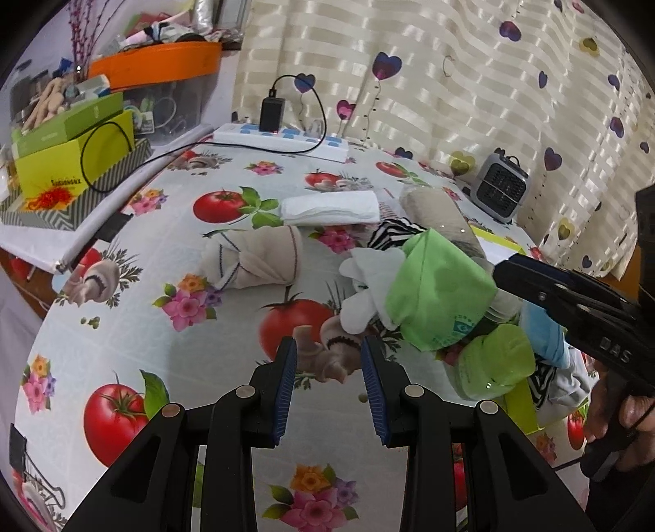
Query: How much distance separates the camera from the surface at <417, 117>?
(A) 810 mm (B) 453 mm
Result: (B) 453 mm
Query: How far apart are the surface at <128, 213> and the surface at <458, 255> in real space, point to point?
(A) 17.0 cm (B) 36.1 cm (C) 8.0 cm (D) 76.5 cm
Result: (B) 36.1 cm
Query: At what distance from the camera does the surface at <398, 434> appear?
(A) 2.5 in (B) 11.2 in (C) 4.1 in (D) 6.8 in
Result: (A) 2.5 in
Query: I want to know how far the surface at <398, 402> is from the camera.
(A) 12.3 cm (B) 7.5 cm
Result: (B) 7.5 cm
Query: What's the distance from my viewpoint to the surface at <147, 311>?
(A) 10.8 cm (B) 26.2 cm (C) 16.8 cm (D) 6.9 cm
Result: (C) 16.8 cm
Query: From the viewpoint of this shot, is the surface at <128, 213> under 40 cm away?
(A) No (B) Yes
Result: (B) Yes
